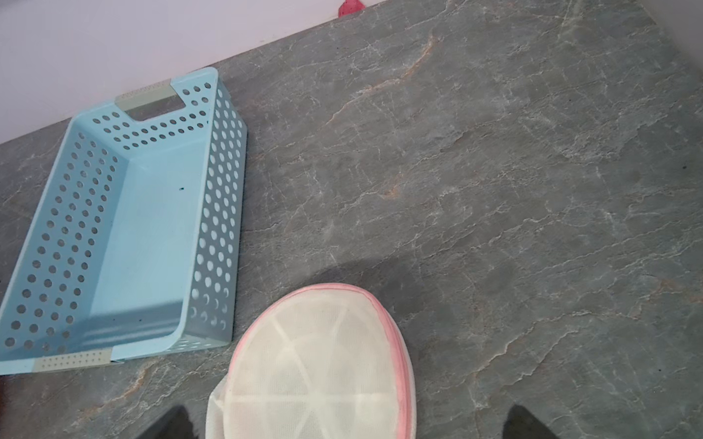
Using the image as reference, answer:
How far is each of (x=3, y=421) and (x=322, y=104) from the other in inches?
19.72

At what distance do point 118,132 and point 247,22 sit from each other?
0.753 ft

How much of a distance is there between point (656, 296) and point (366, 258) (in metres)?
0.235

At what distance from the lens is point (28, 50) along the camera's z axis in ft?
1.563

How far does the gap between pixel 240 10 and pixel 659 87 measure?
503 millimetres

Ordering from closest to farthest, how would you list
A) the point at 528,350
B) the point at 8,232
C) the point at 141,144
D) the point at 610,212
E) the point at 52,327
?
the point at 528,350 < the point at 610,212 < the point at 52,327 < the point at 141,144 < the point at 8,232

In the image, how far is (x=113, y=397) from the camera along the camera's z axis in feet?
1.079

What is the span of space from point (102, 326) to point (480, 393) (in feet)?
1.319

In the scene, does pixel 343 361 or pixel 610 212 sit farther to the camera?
pixel 610 212

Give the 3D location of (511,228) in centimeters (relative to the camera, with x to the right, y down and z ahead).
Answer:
(14.8, 0.9, 31.1)

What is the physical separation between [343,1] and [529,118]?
30.5 cm

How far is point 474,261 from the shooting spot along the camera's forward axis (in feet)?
1.002

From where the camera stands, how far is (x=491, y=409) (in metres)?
0.253

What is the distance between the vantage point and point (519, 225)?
31.1cm

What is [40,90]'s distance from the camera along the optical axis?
0.523m

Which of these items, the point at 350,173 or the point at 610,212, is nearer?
the point at 610,212

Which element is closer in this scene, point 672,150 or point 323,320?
point 323,320

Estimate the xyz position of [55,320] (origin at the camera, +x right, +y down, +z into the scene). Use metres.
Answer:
(-0.319, 0.102, 0.344)

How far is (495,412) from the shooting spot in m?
0.251

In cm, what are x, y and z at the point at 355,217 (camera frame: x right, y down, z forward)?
(0.4, -0.2, 35.5)

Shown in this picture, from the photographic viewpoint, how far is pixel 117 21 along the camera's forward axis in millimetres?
465

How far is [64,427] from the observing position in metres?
0.327

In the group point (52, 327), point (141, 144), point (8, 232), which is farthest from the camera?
point (8, 232)
